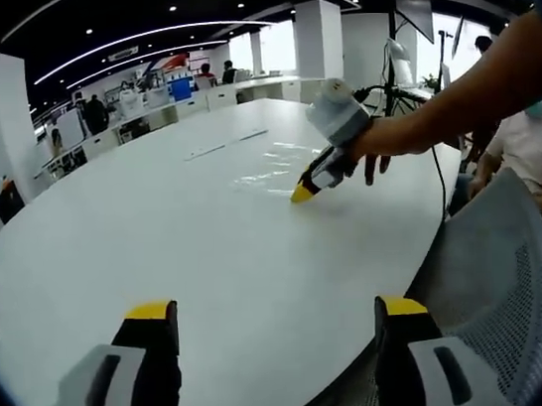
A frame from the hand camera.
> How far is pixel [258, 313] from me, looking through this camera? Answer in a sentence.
It's 21 cm away.
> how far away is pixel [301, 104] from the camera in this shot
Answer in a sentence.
I'd say 111 cm.
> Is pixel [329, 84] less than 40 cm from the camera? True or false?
true
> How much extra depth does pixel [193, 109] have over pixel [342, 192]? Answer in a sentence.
I'd say 196 cm.
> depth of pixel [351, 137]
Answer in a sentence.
It's about 25 cm away.
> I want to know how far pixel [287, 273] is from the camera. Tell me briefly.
About 25 cm.
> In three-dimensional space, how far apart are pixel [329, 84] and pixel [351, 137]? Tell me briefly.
7 cm
